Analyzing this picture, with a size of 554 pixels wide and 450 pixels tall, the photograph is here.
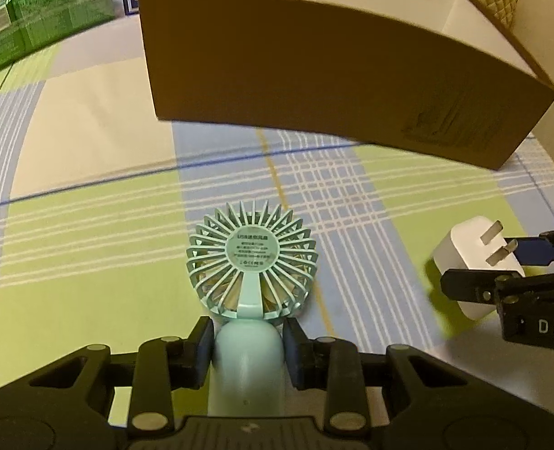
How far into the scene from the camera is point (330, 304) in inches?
8.09

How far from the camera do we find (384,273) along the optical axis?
0.222m

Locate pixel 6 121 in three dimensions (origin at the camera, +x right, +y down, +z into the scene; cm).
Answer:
(-27.4, -11.2, 25.4)

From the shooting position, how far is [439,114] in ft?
0.816

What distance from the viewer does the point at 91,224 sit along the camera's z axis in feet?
0.698

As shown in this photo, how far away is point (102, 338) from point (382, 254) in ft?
0.626

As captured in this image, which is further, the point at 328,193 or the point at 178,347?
the point at 328,193

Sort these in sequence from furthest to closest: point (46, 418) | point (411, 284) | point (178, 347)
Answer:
point (411, 284) → point (178, 347) → point (46, 418)

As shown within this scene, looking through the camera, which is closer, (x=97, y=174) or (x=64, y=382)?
(x=64, y=382)

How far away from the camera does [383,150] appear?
0.285 m

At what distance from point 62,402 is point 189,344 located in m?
0.055

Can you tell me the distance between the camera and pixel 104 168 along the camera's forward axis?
0.238m

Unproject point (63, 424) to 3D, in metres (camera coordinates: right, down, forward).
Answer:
(-0.042, 0.039, 0.048)

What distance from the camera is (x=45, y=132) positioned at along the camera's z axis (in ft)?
0.825

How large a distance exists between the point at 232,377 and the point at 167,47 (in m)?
0.212

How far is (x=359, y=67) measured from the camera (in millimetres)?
220

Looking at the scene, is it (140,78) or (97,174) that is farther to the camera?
(140,78)

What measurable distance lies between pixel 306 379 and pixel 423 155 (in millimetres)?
256

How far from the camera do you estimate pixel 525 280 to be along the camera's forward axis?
0.127m

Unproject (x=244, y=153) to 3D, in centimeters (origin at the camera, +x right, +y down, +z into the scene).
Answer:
(-2.5, -5.6, 26.1)

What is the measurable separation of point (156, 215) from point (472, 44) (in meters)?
0.410

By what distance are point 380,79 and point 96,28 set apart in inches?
14.79

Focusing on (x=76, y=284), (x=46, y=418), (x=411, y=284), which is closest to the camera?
(x=46, y=418)
